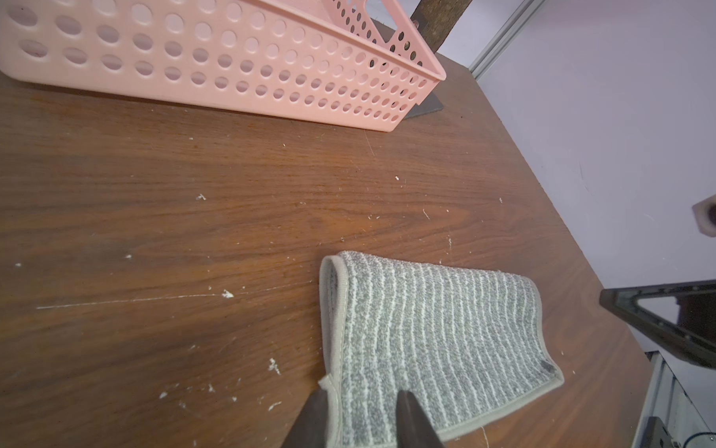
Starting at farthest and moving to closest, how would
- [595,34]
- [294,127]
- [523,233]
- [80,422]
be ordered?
[595,34], [523,233], [294,127], [80,422]

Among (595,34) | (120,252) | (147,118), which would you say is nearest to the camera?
(120,252)

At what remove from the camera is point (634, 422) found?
1.080 feet

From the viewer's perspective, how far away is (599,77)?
0.586 metres

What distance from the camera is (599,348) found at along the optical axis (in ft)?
1.223

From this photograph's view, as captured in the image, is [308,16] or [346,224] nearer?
[308,16]

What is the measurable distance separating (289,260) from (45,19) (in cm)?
16.7

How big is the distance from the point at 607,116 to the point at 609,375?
19.75 inches

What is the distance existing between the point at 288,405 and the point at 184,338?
0.231 feet

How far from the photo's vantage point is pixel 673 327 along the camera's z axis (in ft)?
0.701

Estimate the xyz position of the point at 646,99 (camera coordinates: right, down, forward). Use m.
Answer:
(0.569, -0.230, 0.535)

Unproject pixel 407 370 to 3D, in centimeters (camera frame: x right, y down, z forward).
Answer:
(3.7, 10.3, 19.4)

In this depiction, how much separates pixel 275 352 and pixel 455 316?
0.160m

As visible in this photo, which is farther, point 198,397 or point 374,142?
point 374,142

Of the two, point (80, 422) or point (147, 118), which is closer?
point (80, 422)

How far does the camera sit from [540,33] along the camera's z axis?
2.177 feet

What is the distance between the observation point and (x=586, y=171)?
60.1 centimetres

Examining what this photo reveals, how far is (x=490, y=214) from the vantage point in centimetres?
38.7

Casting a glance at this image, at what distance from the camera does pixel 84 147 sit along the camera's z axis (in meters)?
0.168

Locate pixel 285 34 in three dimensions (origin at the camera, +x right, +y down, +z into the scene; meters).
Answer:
(-0.051, -0.122, 0.191)

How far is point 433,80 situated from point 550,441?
0.356m

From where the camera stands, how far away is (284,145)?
247mm

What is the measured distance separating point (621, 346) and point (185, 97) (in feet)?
2.127
